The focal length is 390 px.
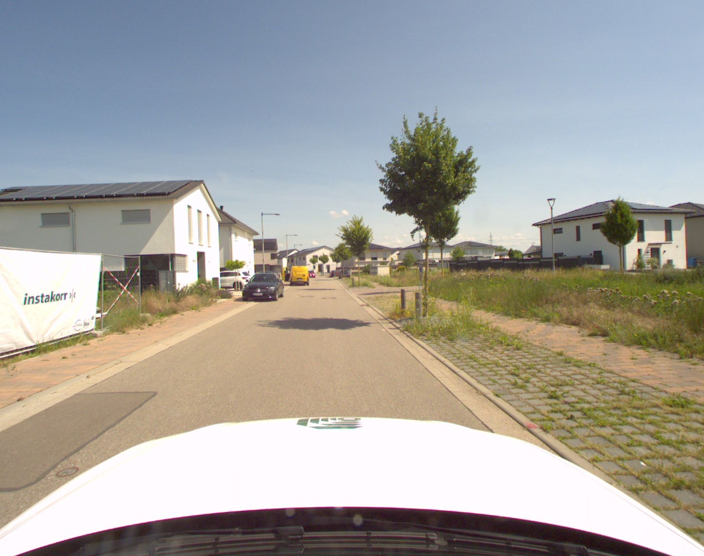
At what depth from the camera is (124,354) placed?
6.98 m

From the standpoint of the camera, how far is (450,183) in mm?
10068

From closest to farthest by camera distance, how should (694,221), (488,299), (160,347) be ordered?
1. (160,347)
2. (488,299)
3. (694,221)

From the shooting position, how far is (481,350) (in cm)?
709

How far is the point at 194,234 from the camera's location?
2422 cm

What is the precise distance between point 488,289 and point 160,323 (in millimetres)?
11137

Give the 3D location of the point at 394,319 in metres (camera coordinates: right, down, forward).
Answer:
(1.22, 1.23, 11.90)

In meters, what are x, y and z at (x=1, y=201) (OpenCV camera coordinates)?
(-19.74, -4.23, 20.51)

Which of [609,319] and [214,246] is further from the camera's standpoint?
[214,246]

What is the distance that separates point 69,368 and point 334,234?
26.4 m

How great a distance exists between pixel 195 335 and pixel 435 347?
18.4 ft

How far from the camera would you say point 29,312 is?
6608 millimetres

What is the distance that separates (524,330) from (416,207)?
391 cm

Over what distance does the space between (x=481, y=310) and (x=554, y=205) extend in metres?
17.0

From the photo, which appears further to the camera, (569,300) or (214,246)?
(214,246)

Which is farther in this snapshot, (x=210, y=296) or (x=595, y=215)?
(x=595, y=215)

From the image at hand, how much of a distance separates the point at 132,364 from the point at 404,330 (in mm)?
5961

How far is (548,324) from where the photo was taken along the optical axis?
9.54 m

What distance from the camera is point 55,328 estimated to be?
293 inches

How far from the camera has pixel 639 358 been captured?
20.1 ft

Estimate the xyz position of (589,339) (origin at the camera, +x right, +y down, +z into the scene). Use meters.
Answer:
(4.38, 1.12, 7.69)

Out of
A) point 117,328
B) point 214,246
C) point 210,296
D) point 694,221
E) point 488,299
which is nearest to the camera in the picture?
point 117,328

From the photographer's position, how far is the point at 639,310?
993 cm
